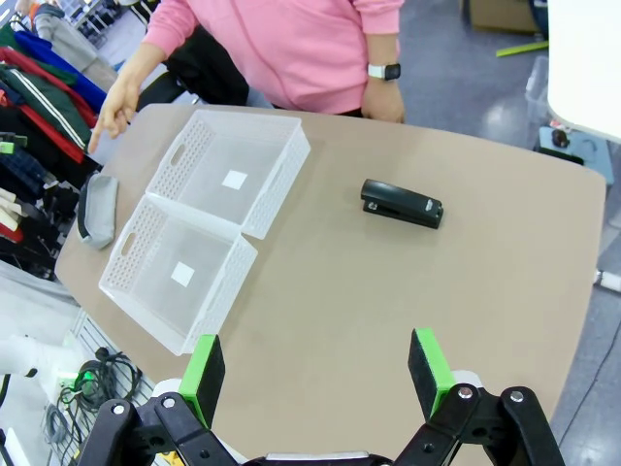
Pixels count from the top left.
<question>What is the longest measurement of the black stapler seen at (384, 199)? Measure in centimetres.</question>
<answer>The physical length of the black stapler seen at (384, 199) comes to roughly 11.8 cm.</answer>
